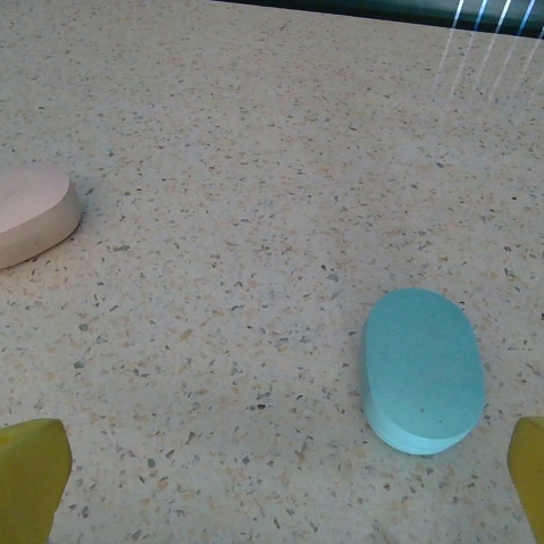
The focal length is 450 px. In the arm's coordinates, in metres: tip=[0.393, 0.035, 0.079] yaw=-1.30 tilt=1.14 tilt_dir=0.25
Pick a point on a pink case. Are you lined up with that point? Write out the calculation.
Pink case: pixel (8, 217)
Where the gripper would land if lowered straight down: (277, 512)
Gap right in the picture ≈ -0.116 m
Gap up in the picture ≈ 0.108 m
Picture right, in the arm's axes = (cos(yaw), sin(yaw)) = (cos(-1.30), sin(-1.30)) = (0.267, -0.964)
Picture up, in the arm's axes = (-sin(yaw), cos(yaw)) = (0.964, 0.267)
Move = gap right × picture right + gap up × picture up = -0.116 × (0.267, -0.964) + 0.108 × (0.964, 0.267) = (0.073, 0.141) m
Target = tip + move = (0.393, 0.035) + (0.073, 0.141) = (0.466, 0.176) m
Length of the move = √(0.073² + 0.141²) = 0.159 m
Lined up (within 0.02 m)? 0.159 ≥ 0.02, so no
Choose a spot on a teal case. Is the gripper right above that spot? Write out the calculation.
Teal case: pixel (424, 368)
Where the gripper would land if lowered straight down: (277, 512)
Gap right in the picture ≈ 0.050 m
Gap up in the picture ≈ 0.040 m
Picture right, in the arm's axes = (cos(yaw), sin(yaw)) = (cos(-1.30), sin(-1.30)) = (0.267, -0.964)
Picture up, in the arm's axes = (-sin(yaw), cos(yaw)) = (0.964, 0.267)
Move = gap right × picture right + gap up × picture up = 0.050 × (0.267, -0.964) + 0.040 × (0.964, 0.267) = (0.052, -0.038) m
Target = tip + move = (0.393, 0.035) + (0.052, -0.038) = (0.445, -0.003) m
Length of the move = √(0.052² + (-0.038)²) = 0.064 m
Lined up (within 0.02 m)? 0.064 ≥ 0.02, so no
